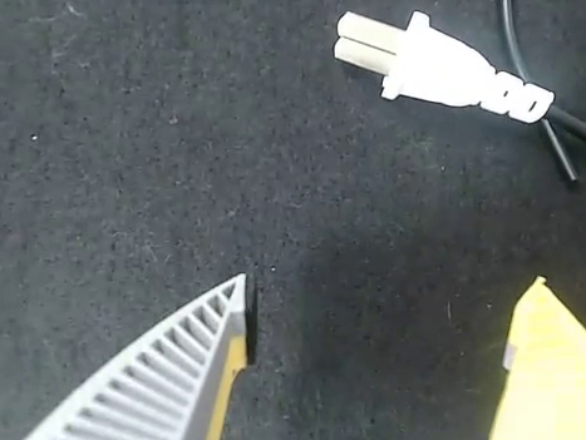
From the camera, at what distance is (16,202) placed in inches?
6.18

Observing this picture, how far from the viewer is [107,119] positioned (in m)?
0.156

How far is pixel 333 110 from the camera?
0.153 m

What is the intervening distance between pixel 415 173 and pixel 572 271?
0.152 feet

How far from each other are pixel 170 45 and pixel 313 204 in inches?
2.33

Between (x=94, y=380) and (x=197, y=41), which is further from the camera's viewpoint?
(x=197, y=41)

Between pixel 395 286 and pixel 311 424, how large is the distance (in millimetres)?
42

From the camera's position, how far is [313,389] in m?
0.150

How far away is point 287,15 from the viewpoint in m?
0.154

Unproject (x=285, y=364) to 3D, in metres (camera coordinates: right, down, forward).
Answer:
(-0.002, 0.038, 0.151)

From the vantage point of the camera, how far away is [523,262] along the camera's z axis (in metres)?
0.148

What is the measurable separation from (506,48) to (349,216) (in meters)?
0.060

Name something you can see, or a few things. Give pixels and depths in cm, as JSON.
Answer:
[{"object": "white two-prong plug", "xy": [433, 75], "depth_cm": 13.9}]

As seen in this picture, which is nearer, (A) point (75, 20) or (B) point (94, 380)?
(B) point (94, 380)

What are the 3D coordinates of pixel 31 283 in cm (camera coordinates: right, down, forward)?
(-7.1, 1.7, 15.6)

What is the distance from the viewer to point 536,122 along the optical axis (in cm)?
14.9

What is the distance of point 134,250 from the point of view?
0.507ft
